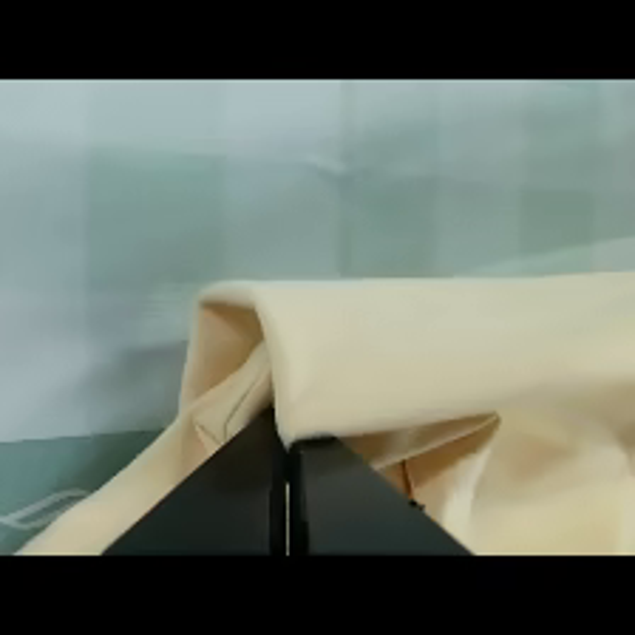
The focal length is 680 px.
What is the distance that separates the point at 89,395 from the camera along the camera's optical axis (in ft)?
0.61

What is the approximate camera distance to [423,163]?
235mm

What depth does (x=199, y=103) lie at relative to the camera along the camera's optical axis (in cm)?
19.8

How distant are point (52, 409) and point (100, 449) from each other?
0.02m

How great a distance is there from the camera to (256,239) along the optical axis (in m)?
0.21

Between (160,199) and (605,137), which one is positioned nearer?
(160,199)

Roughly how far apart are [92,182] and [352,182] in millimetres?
83

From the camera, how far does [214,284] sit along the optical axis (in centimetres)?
19.9

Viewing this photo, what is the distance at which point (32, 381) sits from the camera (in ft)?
0.59

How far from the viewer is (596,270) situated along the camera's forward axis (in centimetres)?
27.5

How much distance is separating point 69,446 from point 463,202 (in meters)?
0.15

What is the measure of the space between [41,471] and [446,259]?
149mm

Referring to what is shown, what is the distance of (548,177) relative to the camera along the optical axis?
0.26 meters

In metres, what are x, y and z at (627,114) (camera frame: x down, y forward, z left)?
(-0.088, 0.280, -0.136)

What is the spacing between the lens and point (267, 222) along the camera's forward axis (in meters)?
0.21

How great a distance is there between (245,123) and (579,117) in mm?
143

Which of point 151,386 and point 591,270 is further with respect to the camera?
point 591,270

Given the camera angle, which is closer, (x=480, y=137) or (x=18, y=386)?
(x=18, y=386)

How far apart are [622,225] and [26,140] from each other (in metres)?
0.23

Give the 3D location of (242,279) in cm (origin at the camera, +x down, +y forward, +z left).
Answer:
(-1.5, 20.6, 1.6)

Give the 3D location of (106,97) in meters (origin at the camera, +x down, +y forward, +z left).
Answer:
(-0.063, 0.186, 0.052)
